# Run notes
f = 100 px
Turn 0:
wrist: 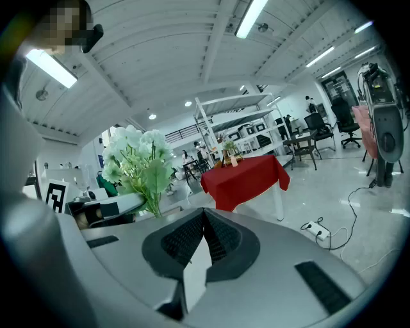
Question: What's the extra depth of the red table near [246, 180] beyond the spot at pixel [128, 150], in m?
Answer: 0.59 metres

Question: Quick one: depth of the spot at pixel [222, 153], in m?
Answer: 1.57 metres

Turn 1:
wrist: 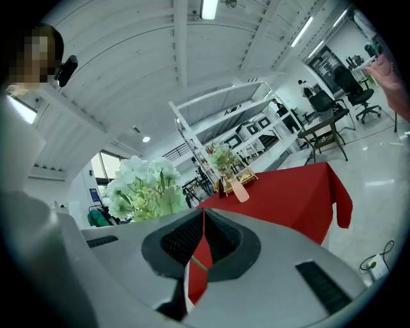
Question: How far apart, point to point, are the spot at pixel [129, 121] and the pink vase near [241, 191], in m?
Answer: 2.32 metres

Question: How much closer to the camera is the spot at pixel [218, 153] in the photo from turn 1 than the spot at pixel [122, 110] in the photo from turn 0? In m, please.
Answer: 1.17 metres

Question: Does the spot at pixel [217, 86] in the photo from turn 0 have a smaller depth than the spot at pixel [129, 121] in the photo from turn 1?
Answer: No

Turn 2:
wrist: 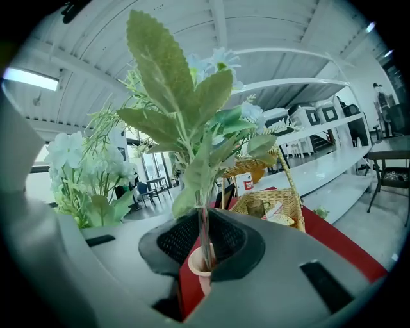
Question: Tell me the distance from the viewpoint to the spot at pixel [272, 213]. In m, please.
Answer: 0.23 metres

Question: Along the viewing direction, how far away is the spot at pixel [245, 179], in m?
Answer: 0.70 metres

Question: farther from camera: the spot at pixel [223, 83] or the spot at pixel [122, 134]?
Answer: The spot at pixel [122, 134]

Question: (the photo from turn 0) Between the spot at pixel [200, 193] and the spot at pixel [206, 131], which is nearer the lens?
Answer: The spot at pixel [206, 131]

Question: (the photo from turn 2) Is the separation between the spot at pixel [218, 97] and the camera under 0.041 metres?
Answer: No

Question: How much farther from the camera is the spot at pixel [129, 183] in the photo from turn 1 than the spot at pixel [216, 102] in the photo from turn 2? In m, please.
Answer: 0.04 metres

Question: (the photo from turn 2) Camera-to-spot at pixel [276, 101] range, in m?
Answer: 0.79 metres

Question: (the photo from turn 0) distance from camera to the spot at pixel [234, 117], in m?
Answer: 1.66 metres

